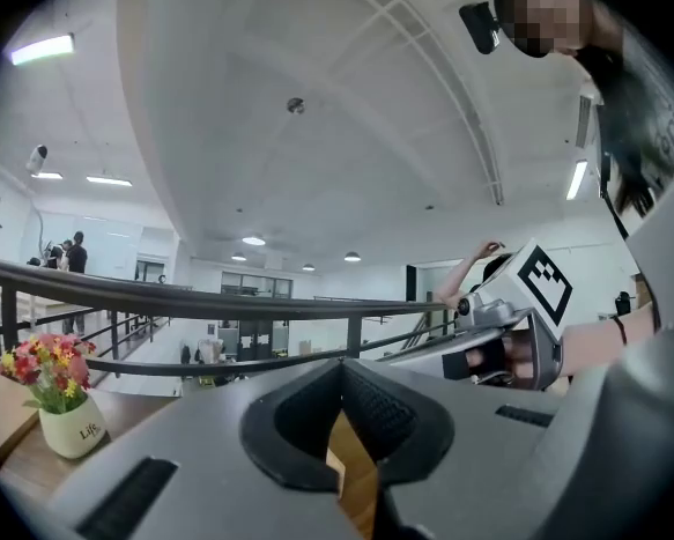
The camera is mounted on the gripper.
Q: Guess how far the spot at x=447, y=183 is from the lens.
A: approximately 10.1 ft
Q: Let me check the distance from the spot at x=226, y=213 to the spot at x=245, y=346.
A: approximately 15.9 ft
Q: Range to the spot at x=208, y=139?
A: approximately 7.0 ft
